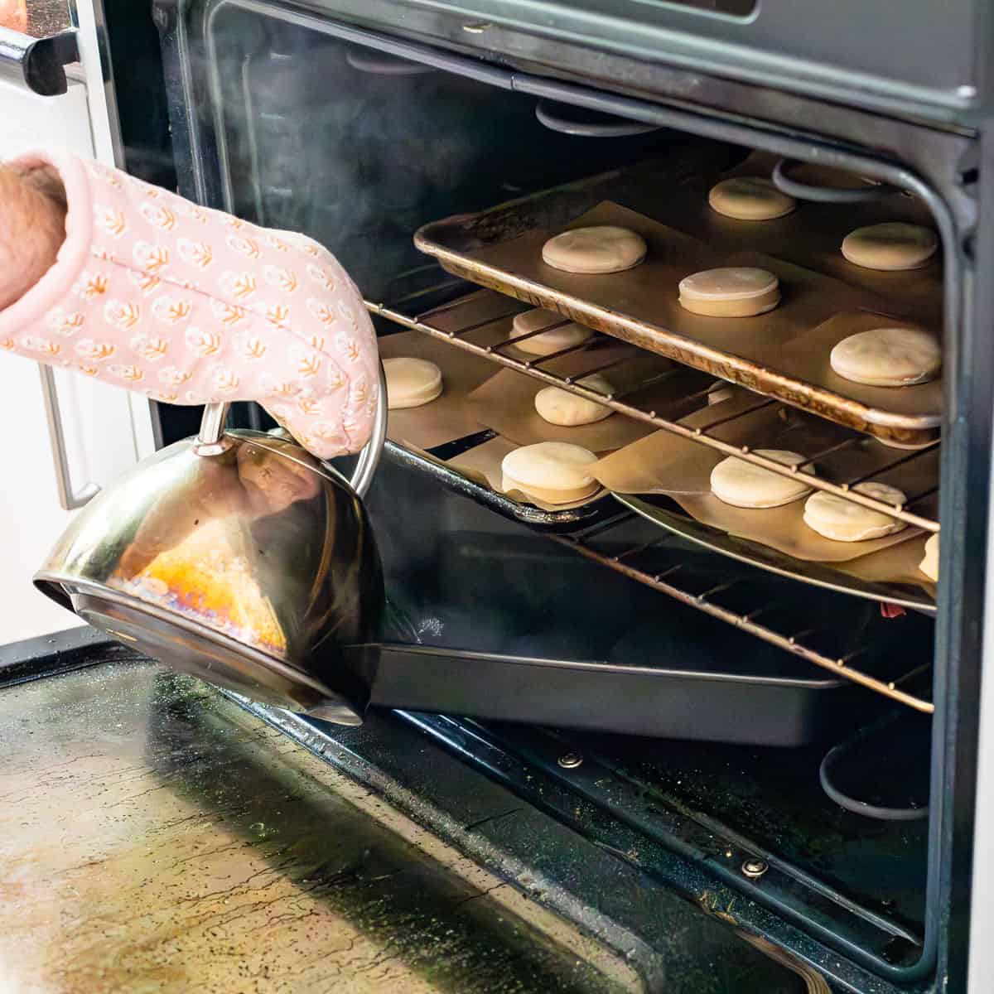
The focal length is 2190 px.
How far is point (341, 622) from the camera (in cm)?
149.5
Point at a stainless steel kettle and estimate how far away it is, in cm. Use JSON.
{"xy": [234, 565], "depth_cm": 145.5}
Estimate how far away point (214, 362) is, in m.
1.368
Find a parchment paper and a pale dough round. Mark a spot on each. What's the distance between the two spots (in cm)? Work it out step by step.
Parchment paper: at (766, 432), depth ≈ 169.8 cm
Pale dough round: at (888, 357), depth ≈ 153.9 cm
Difference in the image plane ≈ 8.2 cm
Depth difference = 169.8 - 153.9 = 15.9 cm
Total distance = √(difference in the image plane² + depth difference²) = √(8.2² + 15.9²) = 17.9 cm
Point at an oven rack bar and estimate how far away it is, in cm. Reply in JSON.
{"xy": [659, 417], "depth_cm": 159.4}
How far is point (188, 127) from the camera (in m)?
1.726
